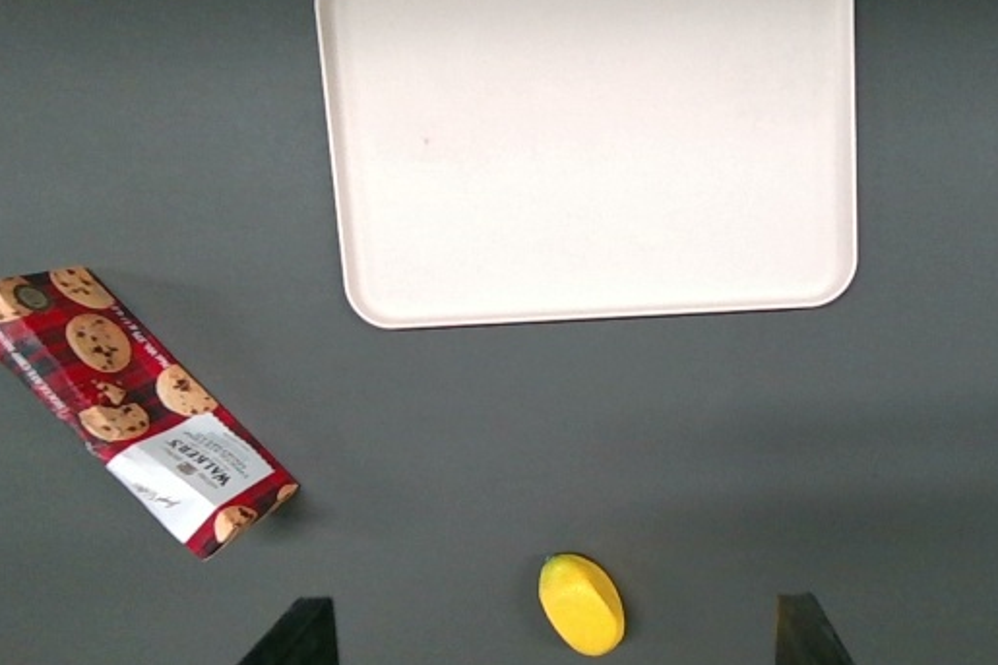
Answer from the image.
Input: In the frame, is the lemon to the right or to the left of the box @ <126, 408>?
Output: Right.
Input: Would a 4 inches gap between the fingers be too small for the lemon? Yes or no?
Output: No.
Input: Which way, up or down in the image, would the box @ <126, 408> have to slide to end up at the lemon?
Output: Down.
